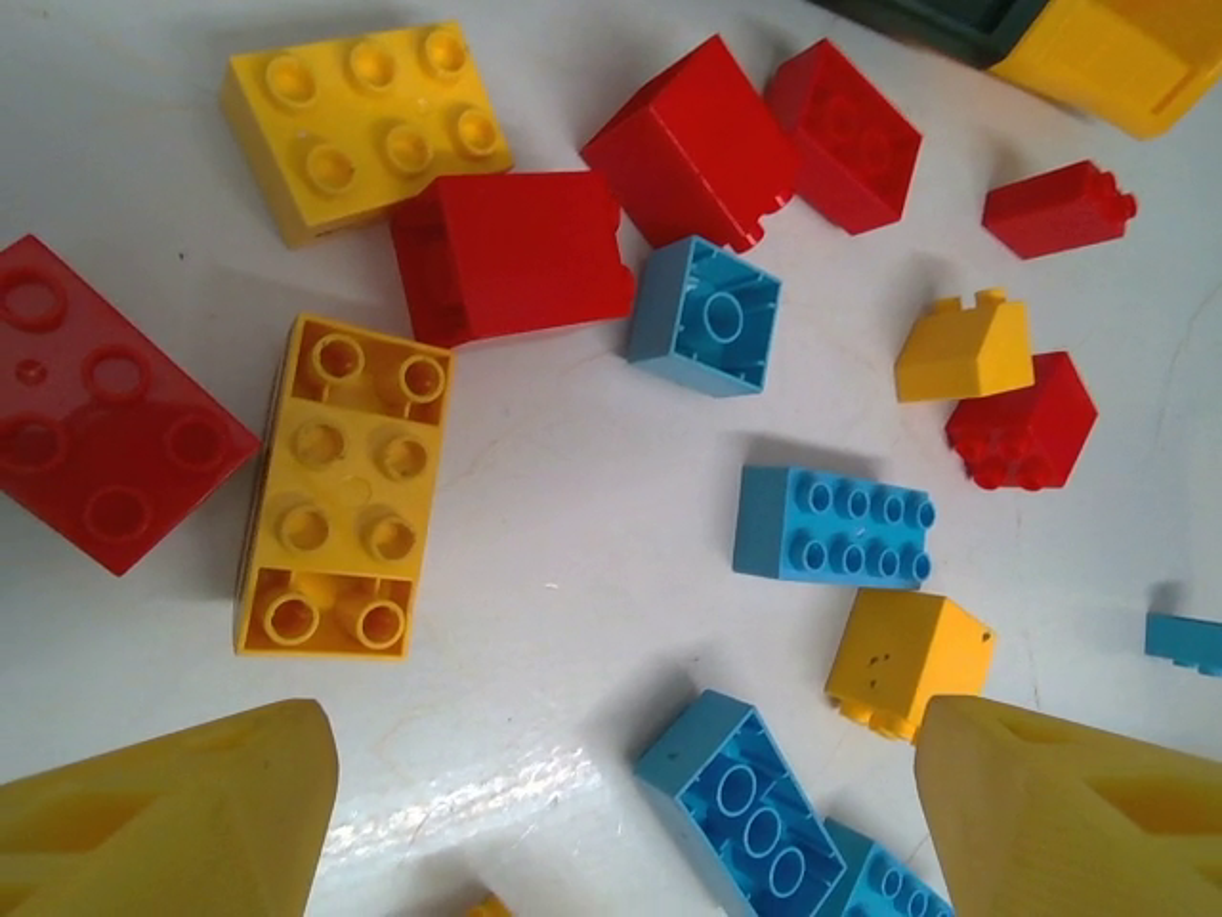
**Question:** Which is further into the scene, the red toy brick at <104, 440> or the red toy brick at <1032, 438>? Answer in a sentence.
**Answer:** From the camera's viewpoint, the farther of the red toy brick at <104, 440> and the red toy brick at <1032, 438> is the red toy brick at <1032, 438>.

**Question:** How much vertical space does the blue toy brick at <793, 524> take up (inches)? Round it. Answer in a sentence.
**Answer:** As it sits, the blue toy brick at <793, 524> is 1 inch tall.

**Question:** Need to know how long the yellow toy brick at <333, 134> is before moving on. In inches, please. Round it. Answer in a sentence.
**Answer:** Measured along its longest side, the yellow toy brick at <333, 134> is about 2 inches.

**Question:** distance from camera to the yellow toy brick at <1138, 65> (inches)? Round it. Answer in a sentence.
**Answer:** The z-distance from the camera to the yellow toy brick at <1138, 65> is 11 inches.

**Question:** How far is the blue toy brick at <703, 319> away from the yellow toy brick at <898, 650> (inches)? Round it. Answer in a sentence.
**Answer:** distance from the blue toy brick at <703, 319> to the yellow toy brick at <898, 650> is roughly 5 inches

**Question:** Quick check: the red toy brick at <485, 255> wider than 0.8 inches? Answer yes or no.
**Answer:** Yes.

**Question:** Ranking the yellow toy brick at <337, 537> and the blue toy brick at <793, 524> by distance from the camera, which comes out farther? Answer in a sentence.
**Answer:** Between the yellow toy brick at <337, 537> and the blue toy brick at <793, 524>, the more distant from the lens is the blue toy brick.

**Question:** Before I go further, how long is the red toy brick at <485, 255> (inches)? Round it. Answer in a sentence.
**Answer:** Along its longest axis, the red toy brick at <485, 255> measures 2 inches.

